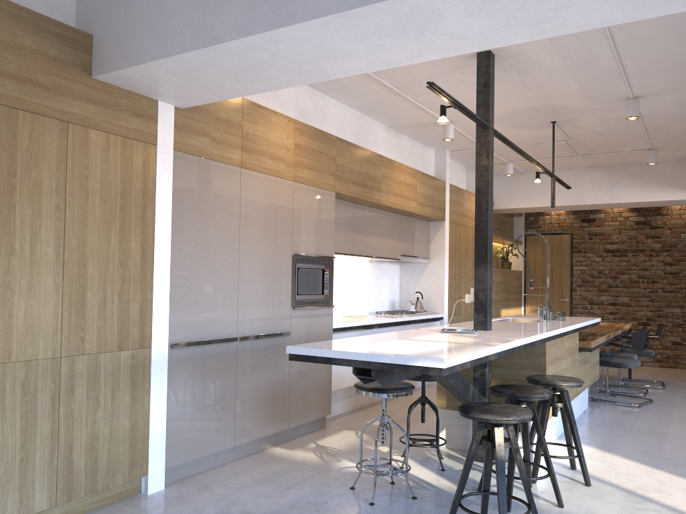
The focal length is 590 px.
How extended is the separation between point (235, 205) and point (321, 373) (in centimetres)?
166

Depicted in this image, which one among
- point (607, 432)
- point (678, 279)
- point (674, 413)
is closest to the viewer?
point (607, 432)

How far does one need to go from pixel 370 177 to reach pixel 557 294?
5706 millimetres

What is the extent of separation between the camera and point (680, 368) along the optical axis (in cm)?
904

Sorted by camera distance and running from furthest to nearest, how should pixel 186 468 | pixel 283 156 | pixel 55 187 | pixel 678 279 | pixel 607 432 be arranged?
pixel 678 279
pixel 607 432
pixel 283 156
pixel 186 468
pixel 55 187

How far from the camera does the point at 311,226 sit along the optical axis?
474 cm

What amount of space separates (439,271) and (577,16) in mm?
5064

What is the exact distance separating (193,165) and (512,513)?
8.90 feet

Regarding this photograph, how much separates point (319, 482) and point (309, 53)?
247cm

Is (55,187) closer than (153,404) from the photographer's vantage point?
Yes

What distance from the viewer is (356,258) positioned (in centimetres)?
608

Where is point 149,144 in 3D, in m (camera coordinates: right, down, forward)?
(-1.10, -0.69, 3.36)

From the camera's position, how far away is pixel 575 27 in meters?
2.36

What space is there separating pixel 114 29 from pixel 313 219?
218cm

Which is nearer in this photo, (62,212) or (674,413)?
(62,212)

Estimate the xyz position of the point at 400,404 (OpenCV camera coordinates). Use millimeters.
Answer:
(586, 1401, 6006)

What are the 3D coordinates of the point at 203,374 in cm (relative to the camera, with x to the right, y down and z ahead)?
(-88, 68, 373)

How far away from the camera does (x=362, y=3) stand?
2.22m

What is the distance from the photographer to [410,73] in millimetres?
4652

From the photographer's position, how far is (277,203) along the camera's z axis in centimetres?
438

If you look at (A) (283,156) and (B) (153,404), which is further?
(A) (283,156)

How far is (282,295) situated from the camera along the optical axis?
4.42 meters

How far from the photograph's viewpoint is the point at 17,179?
8.93 feet
